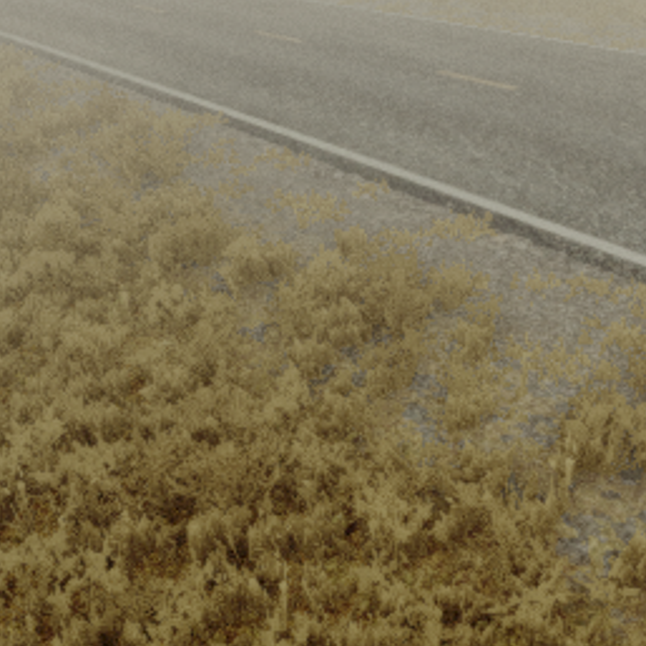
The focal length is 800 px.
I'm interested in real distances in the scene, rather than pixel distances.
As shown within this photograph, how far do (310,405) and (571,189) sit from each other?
484 cm

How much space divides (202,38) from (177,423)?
13.7 metres

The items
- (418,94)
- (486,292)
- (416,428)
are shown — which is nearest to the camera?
(416,428)

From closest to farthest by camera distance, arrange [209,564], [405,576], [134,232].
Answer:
[209,564]
[405,576]
[134,232]

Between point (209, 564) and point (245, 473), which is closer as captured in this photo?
point (209, 564)

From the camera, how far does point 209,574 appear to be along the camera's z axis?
5.21 m

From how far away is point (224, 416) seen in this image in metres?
6.70

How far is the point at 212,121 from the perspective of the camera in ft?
44.2

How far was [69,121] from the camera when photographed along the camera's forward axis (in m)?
13.7

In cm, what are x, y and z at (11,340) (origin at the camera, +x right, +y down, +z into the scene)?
(-316, 16, 828)

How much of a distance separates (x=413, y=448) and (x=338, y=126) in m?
7.29

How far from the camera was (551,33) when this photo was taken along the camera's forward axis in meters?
17.1

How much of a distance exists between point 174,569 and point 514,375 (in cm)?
326

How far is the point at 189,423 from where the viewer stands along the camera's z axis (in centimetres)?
668

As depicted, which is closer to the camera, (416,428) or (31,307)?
(416,428)

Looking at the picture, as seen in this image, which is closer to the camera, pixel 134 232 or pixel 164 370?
pixel 164 370

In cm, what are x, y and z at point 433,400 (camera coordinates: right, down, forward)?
(94, 64, 684)

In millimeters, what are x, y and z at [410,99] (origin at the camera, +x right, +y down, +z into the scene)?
(1472, -3752, 13191)

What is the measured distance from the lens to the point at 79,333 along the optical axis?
744 cm

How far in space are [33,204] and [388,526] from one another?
7.65 m

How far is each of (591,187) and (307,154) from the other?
13.4ft

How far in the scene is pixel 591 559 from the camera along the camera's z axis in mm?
5369

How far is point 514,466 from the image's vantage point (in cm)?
611
